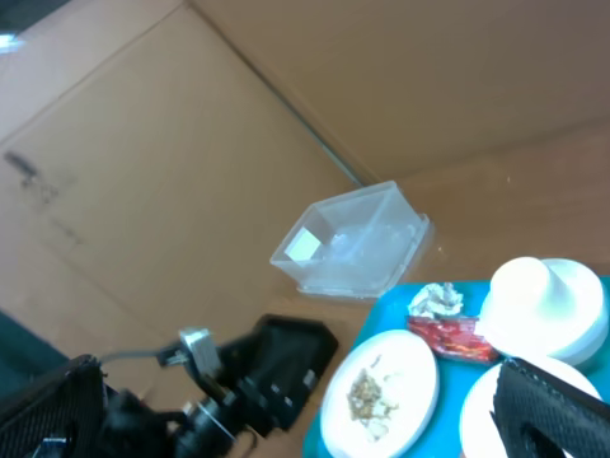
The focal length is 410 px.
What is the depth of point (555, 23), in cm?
53.8
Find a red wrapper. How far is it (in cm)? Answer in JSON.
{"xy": [447, 335], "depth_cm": 51.7}
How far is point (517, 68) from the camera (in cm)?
61.6
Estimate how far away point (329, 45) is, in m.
0.814
